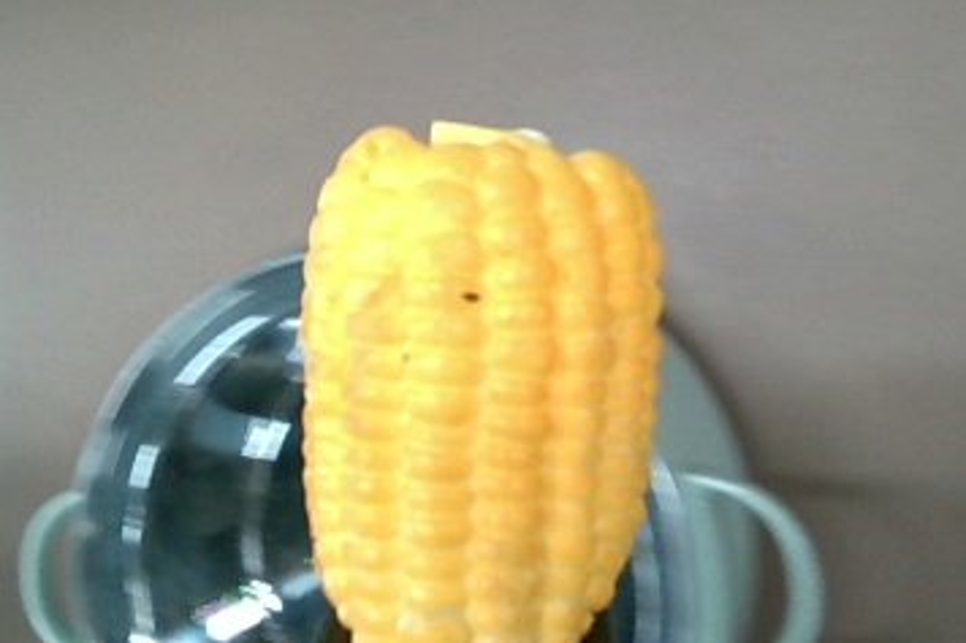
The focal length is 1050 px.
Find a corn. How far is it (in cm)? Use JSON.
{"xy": [478, 297], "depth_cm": 12.0}
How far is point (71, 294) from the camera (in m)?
0.578
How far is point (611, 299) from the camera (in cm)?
12.6
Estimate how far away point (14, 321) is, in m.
0.589
